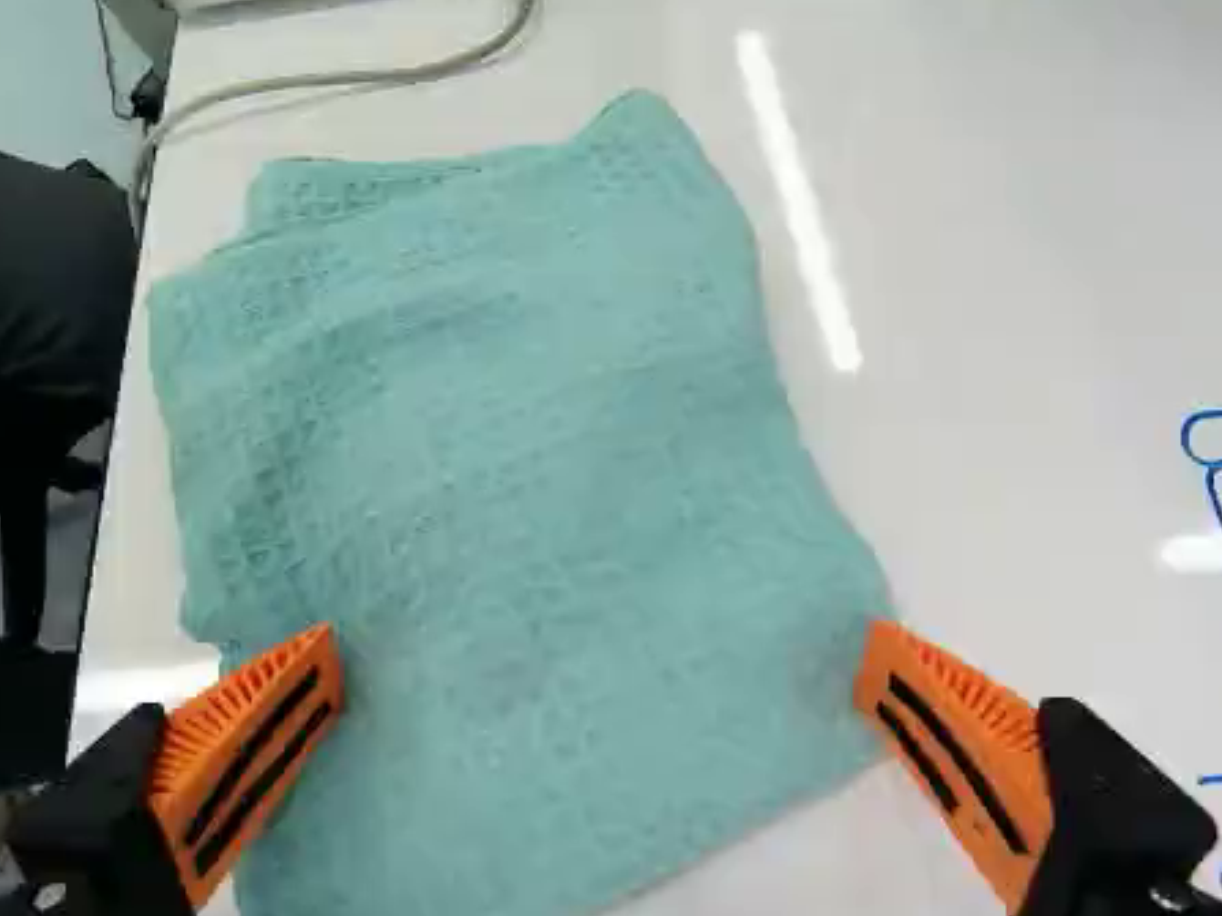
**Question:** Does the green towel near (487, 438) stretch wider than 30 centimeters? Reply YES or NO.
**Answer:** NO

